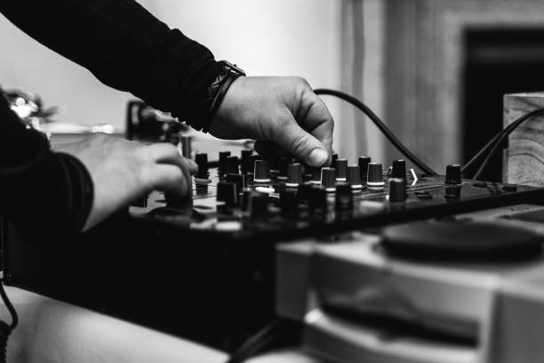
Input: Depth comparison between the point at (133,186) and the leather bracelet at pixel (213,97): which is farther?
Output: The leather bracelet at pixel (213,97).
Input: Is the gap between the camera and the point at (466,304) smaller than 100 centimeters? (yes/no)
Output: Yes.
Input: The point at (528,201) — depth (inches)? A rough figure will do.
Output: 35 inches.
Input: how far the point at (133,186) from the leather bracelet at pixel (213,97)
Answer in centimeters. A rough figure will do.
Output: 25 centimeters.
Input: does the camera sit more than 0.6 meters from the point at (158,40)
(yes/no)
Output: Yes.
